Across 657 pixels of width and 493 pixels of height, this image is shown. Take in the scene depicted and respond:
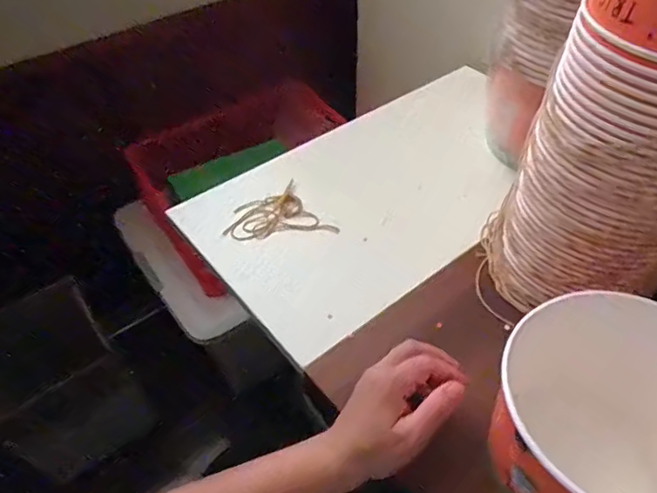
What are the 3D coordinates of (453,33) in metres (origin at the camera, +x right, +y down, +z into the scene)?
(0.319, -0.544, 1.293)

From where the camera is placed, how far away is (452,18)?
4.134 ft

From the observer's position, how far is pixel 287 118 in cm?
115.6

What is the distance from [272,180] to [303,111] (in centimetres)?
58.5

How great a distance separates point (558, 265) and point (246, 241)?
0.336m

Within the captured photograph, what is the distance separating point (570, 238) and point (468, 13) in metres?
0.976

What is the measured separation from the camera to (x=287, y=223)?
0.611 meters

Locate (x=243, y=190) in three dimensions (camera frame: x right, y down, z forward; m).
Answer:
(-0.108, -0.071, 0.641)

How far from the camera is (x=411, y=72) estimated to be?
133.1cm

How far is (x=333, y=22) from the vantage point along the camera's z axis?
1174mm

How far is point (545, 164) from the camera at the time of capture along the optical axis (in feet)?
1.482

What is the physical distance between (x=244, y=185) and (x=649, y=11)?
1.486 feet

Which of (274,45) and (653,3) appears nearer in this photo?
(653,3)

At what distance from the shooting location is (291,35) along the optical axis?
3.584ft

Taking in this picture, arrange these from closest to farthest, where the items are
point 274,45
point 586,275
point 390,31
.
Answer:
point 586,275 → point 274,45 → point 390,31

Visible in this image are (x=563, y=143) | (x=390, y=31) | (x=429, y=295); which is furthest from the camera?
(x=390, y=31)

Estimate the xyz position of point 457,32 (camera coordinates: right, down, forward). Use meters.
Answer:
(0.329, -0.545, 1.289)

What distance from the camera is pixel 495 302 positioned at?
541mm

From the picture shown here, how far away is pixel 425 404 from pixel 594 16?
1.050 ft

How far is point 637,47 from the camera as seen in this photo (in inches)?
13.56

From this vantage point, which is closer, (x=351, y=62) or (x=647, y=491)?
(x=647, y=491)

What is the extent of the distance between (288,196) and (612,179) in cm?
36.7
